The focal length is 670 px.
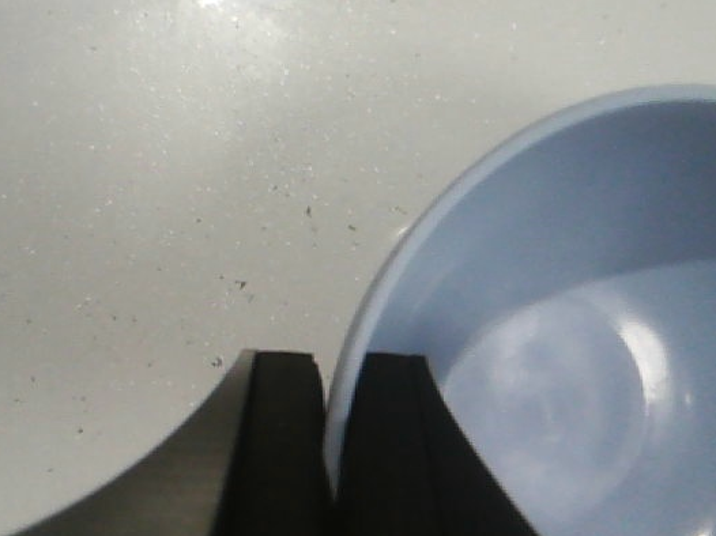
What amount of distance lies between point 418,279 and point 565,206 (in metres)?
0.037

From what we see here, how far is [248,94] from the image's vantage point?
18.8cm

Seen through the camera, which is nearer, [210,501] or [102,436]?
[210,501]

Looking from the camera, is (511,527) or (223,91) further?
(223,91)

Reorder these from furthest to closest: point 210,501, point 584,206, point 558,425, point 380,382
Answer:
point 558,425
point 584,206
point 380,382
point 210,501

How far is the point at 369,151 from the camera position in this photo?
0.189 meters

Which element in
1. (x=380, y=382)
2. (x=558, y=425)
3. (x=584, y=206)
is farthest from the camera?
(x=558, y=425)

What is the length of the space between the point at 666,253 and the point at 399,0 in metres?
0.099

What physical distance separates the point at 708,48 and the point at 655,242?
0.232 feet

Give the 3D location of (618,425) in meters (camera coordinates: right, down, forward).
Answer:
(0.066, 0.040, 0.175)

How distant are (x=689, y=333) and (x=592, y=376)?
0.025 metres

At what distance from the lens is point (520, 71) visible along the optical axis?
0.191m

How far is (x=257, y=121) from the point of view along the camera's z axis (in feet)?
0.616

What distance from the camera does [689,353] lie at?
172 millimetres

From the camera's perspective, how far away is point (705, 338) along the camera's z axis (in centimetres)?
17.0

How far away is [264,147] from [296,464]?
4.69 inches

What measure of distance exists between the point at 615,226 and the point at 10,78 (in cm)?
16.6

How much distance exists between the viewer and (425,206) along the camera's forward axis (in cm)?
18.9

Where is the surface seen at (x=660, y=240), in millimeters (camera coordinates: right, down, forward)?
(72, -7, 162)

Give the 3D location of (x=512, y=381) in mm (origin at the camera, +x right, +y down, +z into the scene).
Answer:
(40, 29, 174)

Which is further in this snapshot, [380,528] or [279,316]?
[279,316]

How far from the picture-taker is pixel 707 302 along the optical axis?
168 millimetres

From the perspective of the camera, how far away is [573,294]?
17.2 cm
